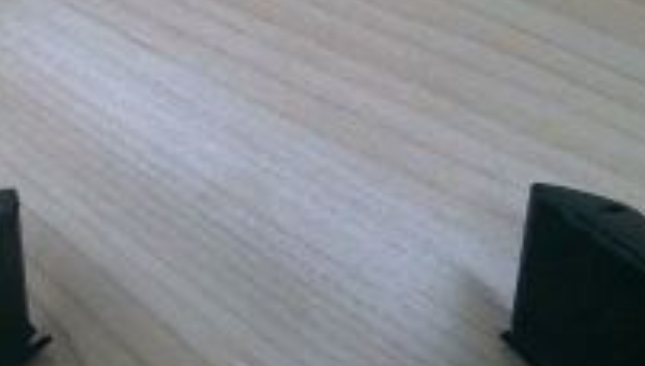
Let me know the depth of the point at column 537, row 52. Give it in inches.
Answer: 5.4
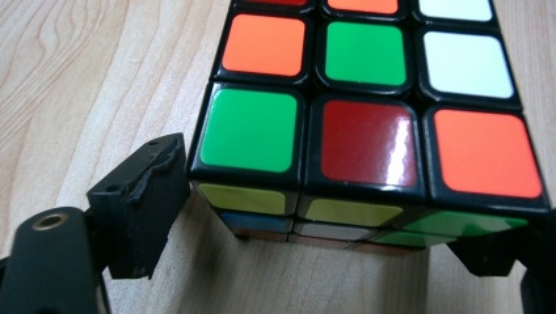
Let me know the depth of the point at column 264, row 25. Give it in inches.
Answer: 2.4
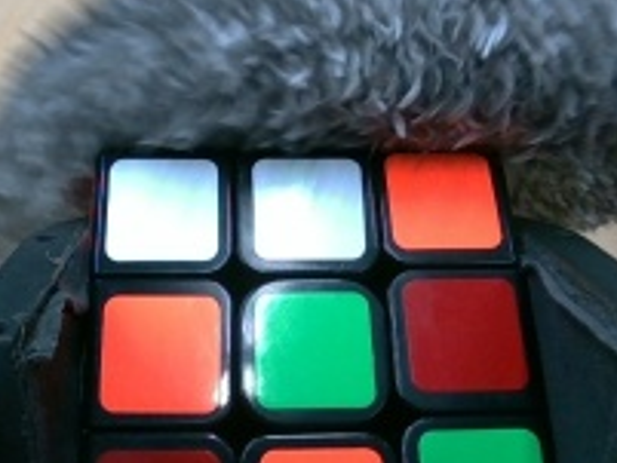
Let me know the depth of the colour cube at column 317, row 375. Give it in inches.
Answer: 3.4
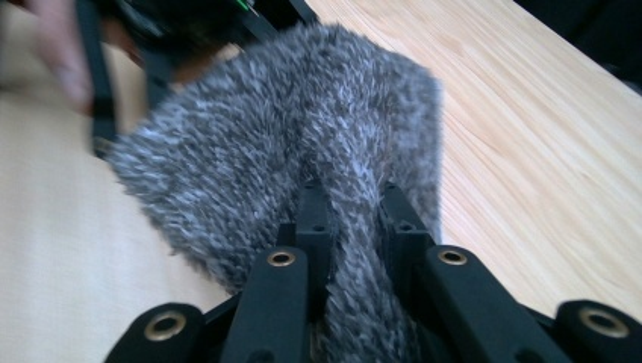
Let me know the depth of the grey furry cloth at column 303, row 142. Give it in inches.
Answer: 4.3
